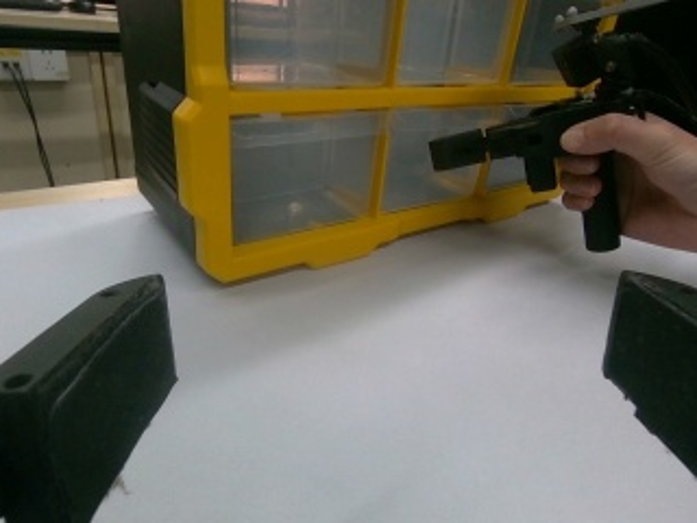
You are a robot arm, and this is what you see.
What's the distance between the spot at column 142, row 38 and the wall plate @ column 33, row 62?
129.1 cm.

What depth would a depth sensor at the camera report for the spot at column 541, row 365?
26.7 cm.

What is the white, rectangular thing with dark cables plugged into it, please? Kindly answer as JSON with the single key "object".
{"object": "wall socket"}

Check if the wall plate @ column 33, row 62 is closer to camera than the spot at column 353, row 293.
Nope.

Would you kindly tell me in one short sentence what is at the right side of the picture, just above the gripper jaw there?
It is a person's hand holding a black hand-held device by its grip.

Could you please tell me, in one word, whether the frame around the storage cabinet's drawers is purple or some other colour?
Yellow

